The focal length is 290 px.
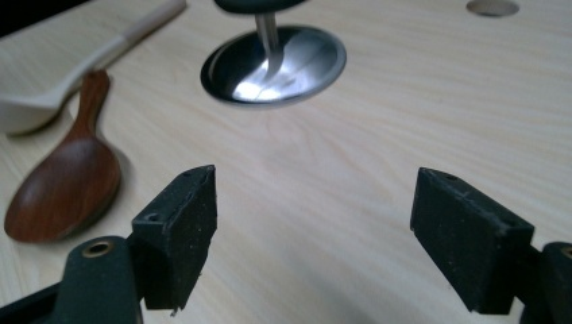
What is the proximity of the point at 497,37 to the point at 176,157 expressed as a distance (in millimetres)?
312

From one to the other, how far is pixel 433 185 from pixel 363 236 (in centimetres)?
9.2

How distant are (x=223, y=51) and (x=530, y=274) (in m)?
0.314

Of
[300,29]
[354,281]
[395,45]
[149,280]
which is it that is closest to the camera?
[149,280]

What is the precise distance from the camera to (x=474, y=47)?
270 millimetres

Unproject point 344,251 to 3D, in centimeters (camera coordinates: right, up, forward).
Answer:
(3.3, -5.1, 16.5)

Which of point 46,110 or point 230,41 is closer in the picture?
point 46,110

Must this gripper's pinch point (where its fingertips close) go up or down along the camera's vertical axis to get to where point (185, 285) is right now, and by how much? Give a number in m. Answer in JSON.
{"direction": "down", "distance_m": 0.022}

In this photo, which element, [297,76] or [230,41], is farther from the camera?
[230,41]

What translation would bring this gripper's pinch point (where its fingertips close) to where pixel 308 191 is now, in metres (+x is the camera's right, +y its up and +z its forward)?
(0.006, -0.013, 0.082)

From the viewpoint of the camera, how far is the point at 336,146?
0.216 metres

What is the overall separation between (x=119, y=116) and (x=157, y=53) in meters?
0.112

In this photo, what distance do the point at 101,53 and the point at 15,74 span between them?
0.424 ft

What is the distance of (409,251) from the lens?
0.160 meters

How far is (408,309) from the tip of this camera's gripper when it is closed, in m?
0.088

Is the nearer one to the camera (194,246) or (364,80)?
(194,246)

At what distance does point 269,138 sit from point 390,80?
0.121 meters

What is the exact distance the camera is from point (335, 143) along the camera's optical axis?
0.218 meters

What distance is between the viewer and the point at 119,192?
0.708 ft

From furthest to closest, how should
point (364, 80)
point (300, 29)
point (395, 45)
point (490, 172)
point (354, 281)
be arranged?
1. point (300, 29)
2. point (395, 45)
3. point (364, 80)
4. point (490, 172)
5. point (354, 281)

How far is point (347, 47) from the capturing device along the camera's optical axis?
11.81 inches

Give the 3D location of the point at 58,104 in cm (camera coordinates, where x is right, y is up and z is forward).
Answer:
(-22.6, 5.7, 29.0)

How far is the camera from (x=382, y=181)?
0.191 metres

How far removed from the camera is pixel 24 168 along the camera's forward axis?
0.247 m

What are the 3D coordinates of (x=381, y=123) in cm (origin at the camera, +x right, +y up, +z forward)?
(7.3, 2.9, 22.5)

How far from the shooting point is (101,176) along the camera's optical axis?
211 mm

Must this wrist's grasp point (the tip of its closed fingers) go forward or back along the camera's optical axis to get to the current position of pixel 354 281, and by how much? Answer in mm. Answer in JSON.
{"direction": "forward", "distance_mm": 42}
